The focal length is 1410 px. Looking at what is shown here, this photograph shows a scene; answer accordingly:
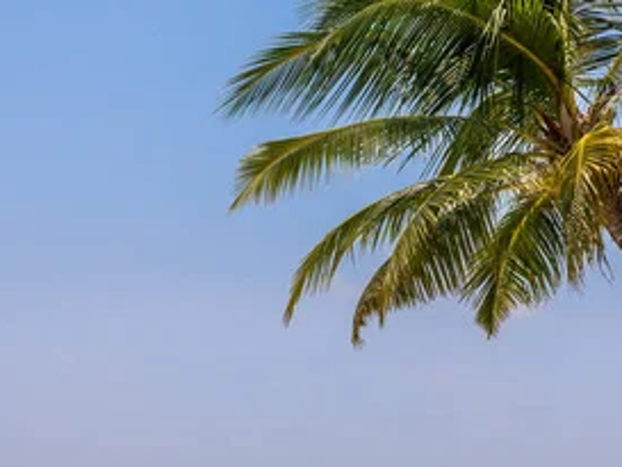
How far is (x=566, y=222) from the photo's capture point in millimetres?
9333

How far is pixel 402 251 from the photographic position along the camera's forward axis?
33.3ft

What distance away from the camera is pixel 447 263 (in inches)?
433

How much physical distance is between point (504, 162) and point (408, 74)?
3.28 ft

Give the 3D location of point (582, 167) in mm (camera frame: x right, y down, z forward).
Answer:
(1718, -417, 8946)

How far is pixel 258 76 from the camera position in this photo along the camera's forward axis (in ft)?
33.9

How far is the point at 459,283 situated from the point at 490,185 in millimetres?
1550

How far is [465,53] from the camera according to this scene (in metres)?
10.1

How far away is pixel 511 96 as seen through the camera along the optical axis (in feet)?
33.7

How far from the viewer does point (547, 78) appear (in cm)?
1012

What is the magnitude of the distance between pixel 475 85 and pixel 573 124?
80 cm

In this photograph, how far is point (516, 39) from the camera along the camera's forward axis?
9.92m

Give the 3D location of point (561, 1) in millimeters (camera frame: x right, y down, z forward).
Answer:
(1860, -1720, 10546)

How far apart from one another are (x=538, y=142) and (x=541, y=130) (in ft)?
0.41

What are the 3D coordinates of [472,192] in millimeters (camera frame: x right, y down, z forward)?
(1138, -287, 9927)

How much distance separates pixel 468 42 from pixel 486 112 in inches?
24.1

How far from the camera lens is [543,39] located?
9.93 meters

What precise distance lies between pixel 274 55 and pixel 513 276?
3.11 metres

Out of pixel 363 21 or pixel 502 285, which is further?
pixel 502 285
